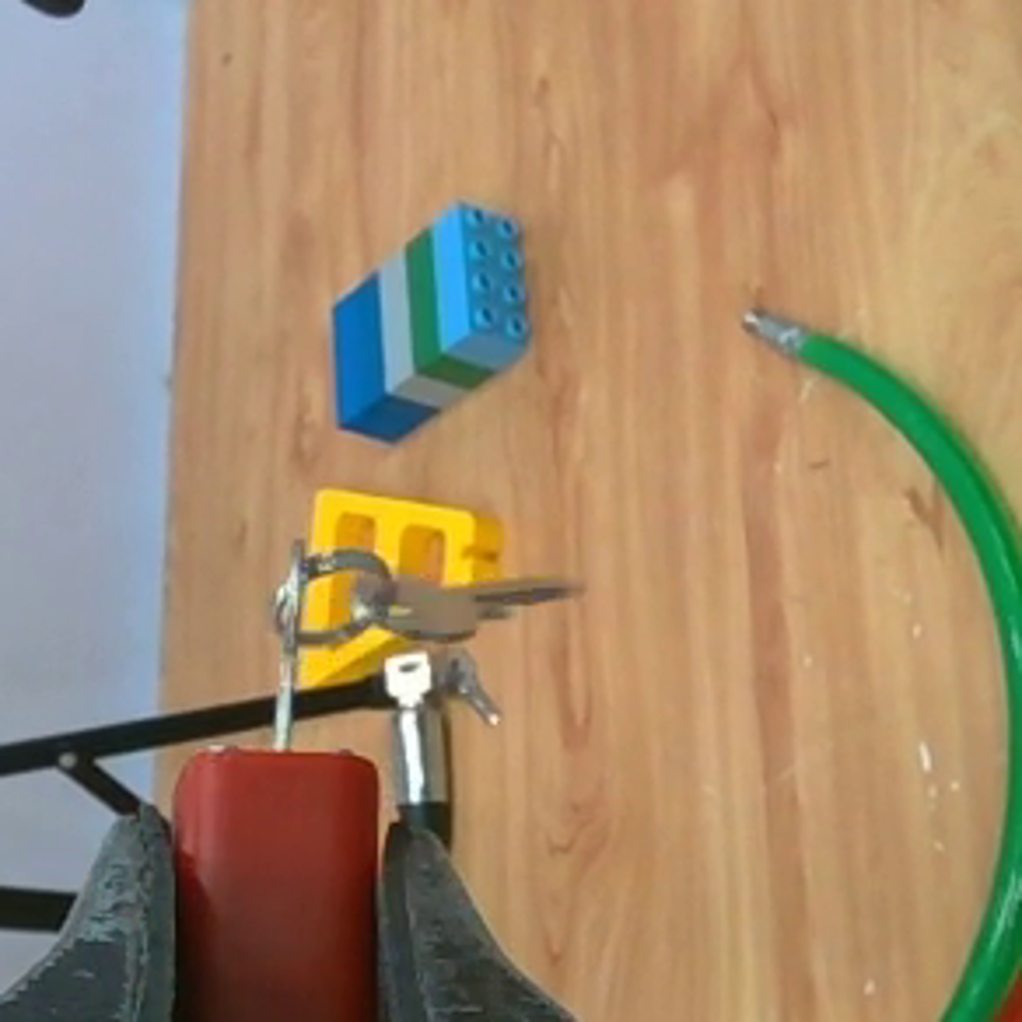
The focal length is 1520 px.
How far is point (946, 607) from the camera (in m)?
0.444
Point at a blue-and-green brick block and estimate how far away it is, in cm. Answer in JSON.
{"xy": [428, 323], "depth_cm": 63.8}
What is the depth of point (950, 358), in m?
0.455
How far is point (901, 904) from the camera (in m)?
0.442
